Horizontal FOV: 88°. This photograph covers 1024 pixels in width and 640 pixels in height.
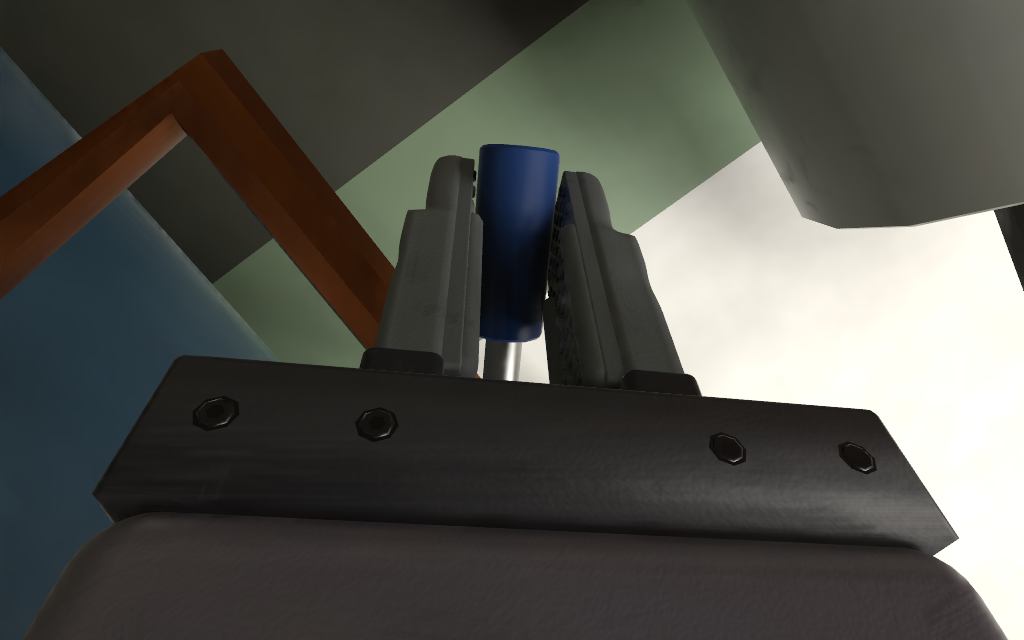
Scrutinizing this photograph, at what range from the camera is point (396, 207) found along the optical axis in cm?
74.0

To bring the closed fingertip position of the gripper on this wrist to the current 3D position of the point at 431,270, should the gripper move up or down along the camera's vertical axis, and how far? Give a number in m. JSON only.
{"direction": "down", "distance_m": 0.022}

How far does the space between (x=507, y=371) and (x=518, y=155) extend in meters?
0.054

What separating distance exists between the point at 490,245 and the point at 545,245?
14 millimetres

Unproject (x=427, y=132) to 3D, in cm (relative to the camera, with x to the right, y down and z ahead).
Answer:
(-11.5, -25.4, 72.0)

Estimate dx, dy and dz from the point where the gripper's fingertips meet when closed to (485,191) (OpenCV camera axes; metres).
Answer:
(-0.006, 0.001, -0.023)

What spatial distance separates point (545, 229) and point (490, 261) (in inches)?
0.61

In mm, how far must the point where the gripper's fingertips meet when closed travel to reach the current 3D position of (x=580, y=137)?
635

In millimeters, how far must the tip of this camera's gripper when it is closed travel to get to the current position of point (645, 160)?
660

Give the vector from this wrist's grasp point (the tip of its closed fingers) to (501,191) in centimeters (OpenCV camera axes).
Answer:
(-0.2, 0.1, -2.6)

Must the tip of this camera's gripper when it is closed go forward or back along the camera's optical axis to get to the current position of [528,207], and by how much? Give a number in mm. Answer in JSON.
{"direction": "back", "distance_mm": 25}

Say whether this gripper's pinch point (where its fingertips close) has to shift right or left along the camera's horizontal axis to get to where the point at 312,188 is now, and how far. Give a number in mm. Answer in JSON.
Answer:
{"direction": "left", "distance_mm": 63}

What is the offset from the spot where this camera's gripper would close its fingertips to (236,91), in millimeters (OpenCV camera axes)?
(-83, -38, 10)

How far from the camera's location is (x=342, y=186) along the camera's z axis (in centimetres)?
72.7

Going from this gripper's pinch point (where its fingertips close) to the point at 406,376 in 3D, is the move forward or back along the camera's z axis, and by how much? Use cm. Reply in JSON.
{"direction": "back", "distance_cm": 8.3}

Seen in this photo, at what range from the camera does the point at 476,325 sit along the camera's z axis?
0.307 feet

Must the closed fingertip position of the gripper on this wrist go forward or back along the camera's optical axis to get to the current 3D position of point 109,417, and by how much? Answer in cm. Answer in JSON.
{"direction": "forward", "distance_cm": 7.2}

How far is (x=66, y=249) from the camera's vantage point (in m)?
0.253

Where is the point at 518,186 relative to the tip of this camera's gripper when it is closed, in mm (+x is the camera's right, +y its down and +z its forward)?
(2, 0, -27)

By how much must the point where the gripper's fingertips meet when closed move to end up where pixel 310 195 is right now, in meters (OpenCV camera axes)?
(-0.063, -0.008, 0.017)
